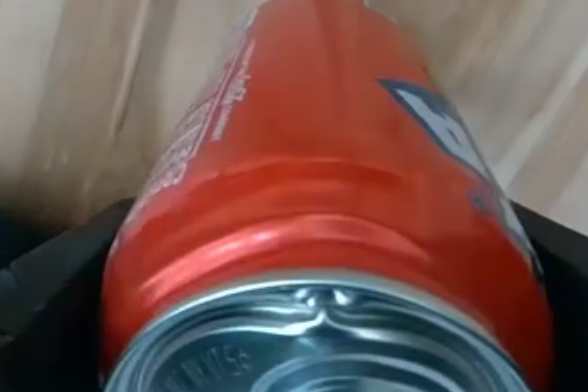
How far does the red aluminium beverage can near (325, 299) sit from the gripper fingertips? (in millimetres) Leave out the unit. 50
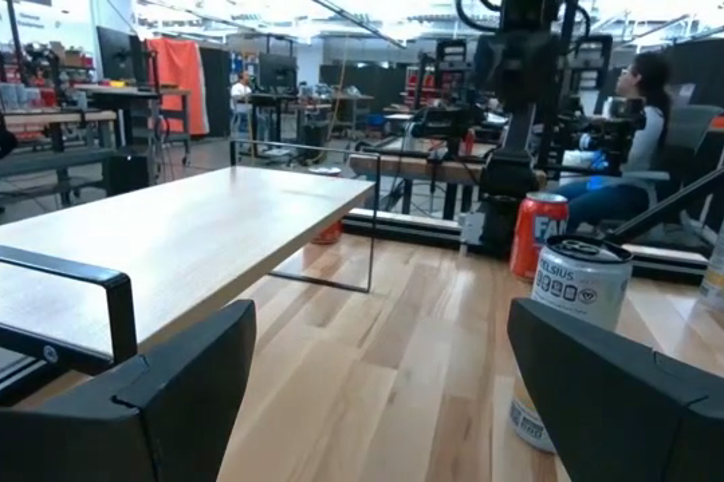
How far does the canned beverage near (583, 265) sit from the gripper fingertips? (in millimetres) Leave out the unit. 224
